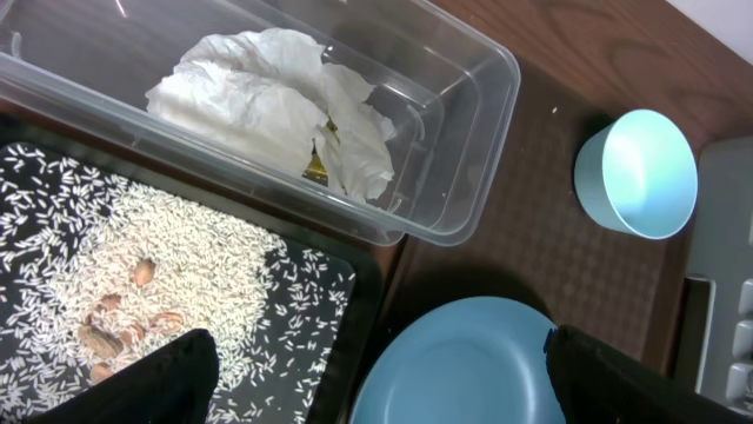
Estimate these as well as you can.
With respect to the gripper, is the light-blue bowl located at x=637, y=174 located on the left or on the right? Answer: Looks like right.
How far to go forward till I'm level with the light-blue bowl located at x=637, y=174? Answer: The light-blue bowl located at x=637, y=174: 11.7 inches.
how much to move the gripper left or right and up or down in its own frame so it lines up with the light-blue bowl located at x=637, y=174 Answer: Shift 10.5 inches to the right and 2.5 inches down.
